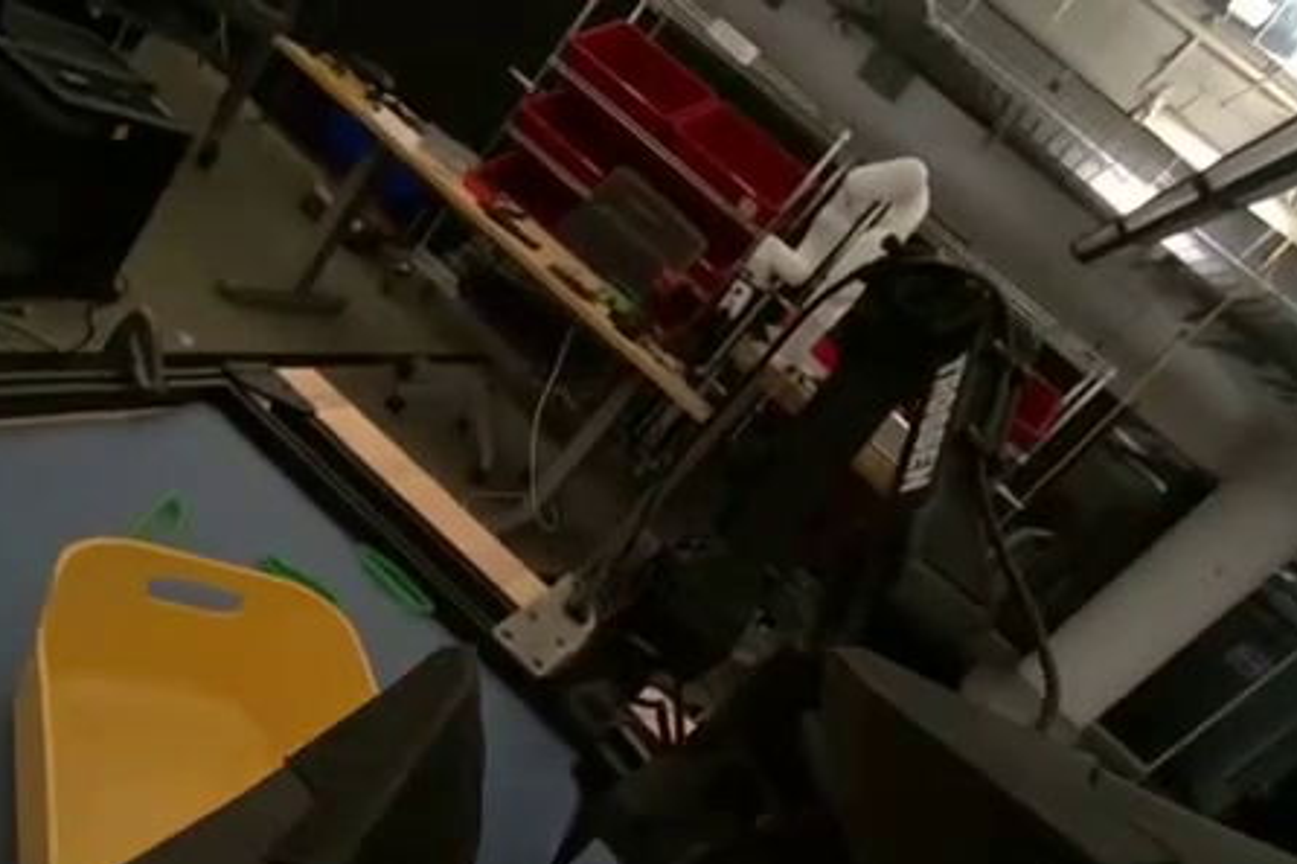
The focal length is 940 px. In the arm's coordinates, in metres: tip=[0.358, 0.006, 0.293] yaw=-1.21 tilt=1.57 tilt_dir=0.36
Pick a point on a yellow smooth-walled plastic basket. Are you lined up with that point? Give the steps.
Yellow smooth-walled plastic basket: at (199, 670)
Where the gripper would land if lowered vertically: below the picture
Gap right in the picture: about -0.042 m
Gap up in the picture: about 0.320 m
Picture right, in the arm's axes = (cos(yaw), sin(yaw)) = (cos(-1.21), sin(-1.21)) = (0.353, -0.936)
Picture up, in the arm's axes = (-sin(yaw), cos(yaw)) = (0.936, 0.353)
Move = gap right * picture right + gap up * picture up = -0.042 * (0.353, -0.936) + 0.320 * (0.936, 0.353) = (0.285, 0.152) m
Goal = tip + move = (0.358, 0.006) + (0.285, 0.152) = (0.643, 0.158) m
Length of the move = sqrt(0.285^2 + 0.152^2) = 0.323 m
Lined up (within 0.02 m)? 0.323 >= 0.02, so no
